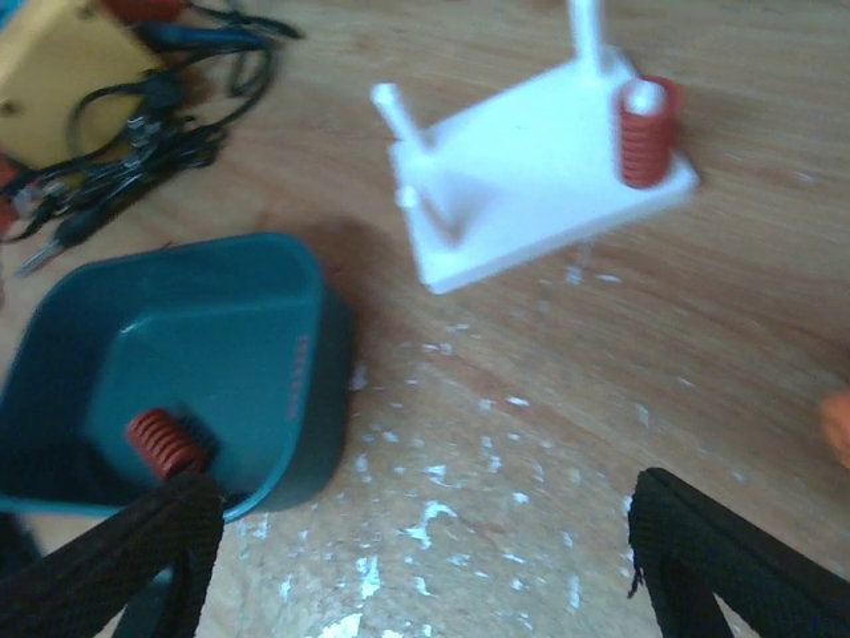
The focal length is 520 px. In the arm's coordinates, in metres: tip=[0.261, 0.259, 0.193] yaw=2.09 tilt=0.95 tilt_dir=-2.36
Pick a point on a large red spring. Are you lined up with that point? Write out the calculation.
Large red spring: at (161, 439)
Going straight down, the gripper lands at: (557, 531)
Gap right in the picture ≈ -0.237 m
Gap up in the picture ≈ 0.055 m
Picture right, in the arm's axes = (cos(yaw), sin(yaw)) = (cos(2.09), sin(2.09)) = (-0.496, 0.868)
Picture up, in the arm's axes = (-sin(yaw), cos(yaw)) = (-0.868, -0.496)
Move = gap right * picture right + gap up * picture up = -0.237 * (-0.496, 0.868) + 0.055 * (-0.868, -0.496) = (0.070, -0.233) m
New position = tip + move = (0.261, 0.259) + (0.070, -0.233) = (0.331, 0.026) m
Distance to move = sqrt(0.070^2 + (-0.233)^2) = 0.243 m
Lined up (within 0.02 m)? 0.243 >= 0.02, so no
